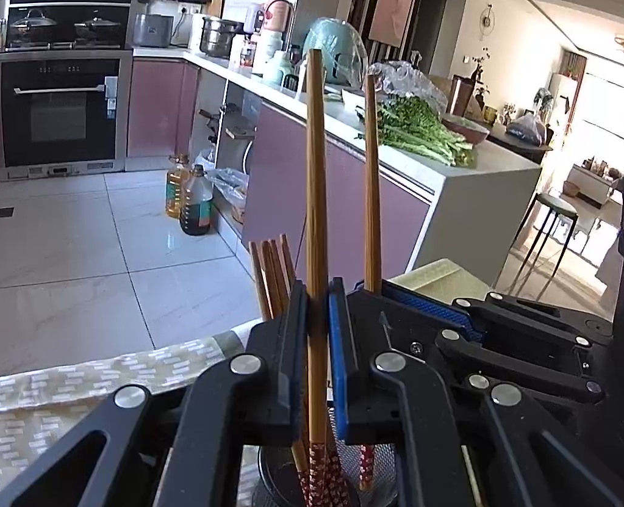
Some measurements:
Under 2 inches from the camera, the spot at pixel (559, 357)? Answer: No
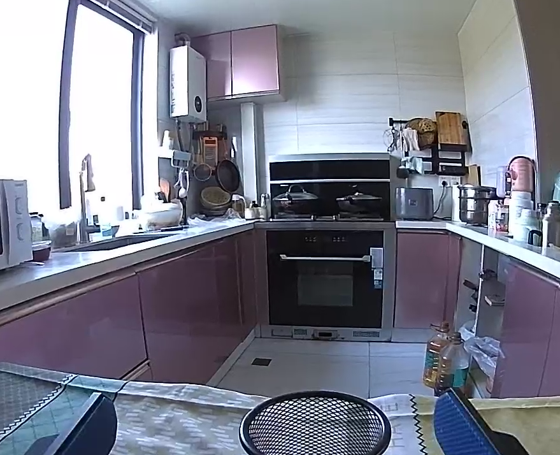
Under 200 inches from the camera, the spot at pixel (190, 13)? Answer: Yes
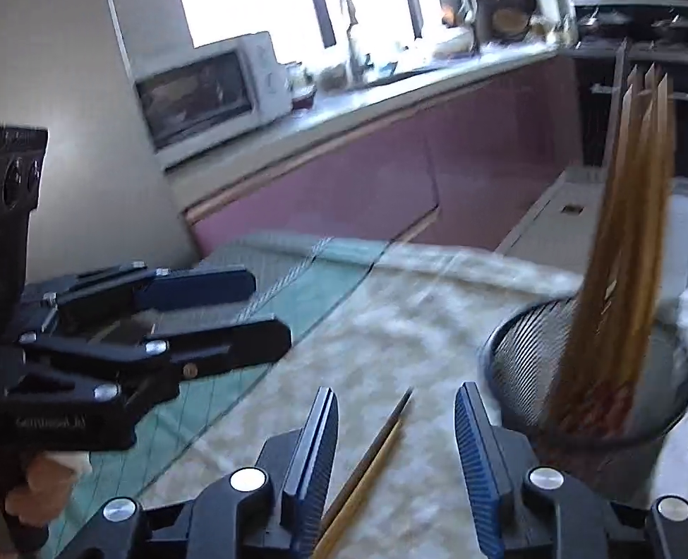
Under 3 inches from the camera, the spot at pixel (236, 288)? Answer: No
